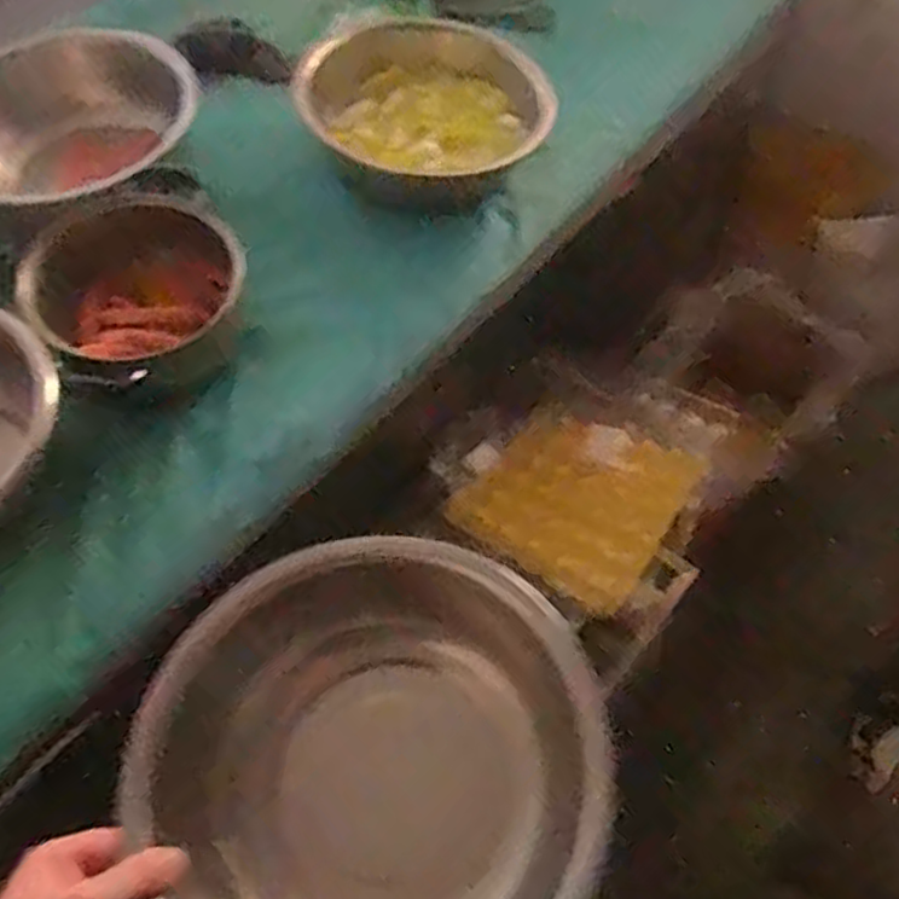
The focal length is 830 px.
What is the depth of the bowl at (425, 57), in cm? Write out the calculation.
Endpoints: (295, 106), (558, 106)
True size ≈ 37.6 cm
Size in the image = 558 - 295 = 263 px
Distance from the camera = focal length * true size / size in the image = 830 * 37.6 / 263 = 118.7 cm
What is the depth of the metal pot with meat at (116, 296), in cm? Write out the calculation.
Endpoints: (14, 291), (243, 291)
True size ≈ 26.9 cm
Size in the image = 243 - 14 = 229 px
Distance from the camera = focal length * true size / size in the image = 830 * 26.9 / 229 = 97.5 cm
